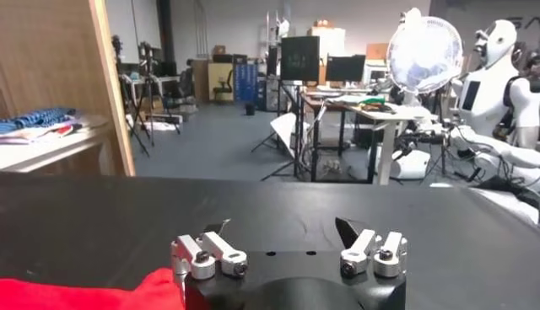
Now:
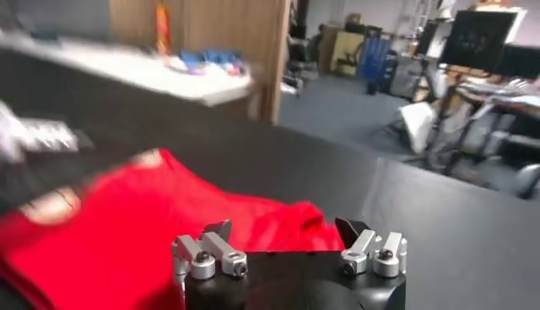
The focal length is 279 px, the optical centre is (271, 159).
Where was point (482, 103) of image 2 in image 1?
[320, 106]
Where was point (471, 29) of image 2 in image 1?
[294, 51]
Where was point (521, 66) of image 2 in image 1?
[347, 71]
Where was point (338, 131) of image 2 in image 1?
[223, 156]
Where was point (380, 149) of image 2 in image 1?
[262, 163]
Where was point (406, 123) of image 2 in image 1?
[278, 134]
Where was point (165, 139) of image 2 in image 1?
out of view
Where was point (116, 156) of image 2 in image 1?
out of view
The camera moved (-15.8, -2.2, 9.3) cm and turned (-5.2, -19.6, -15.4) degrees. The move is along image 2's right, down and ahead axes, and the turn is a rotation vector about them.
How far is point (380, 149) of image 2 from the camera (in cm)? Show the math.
Match in image 1: (262, 163)
Lens distortion: small
Corrected for the turn = (262, 163) rotated by (5.2, 19.6, 15.4) degrees = (362, 148)
Disparity in x = 362 - 380 = -18 px
Pixels from centre = 362 - 271 = 91 px
Depth = (focal length * move right - pixels from centre * move ahead) / disparity = (279 * (-15.8) - 91 * 9.3) / (-18) = (-4408.2 - 846.3) / (-18) = -5254.5 / (-18) = 291.9 cm
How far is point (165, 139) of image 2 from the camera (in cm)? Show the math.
Match in image 1: out of view, so can't triangulate
Depth ≈ 62.4 cm
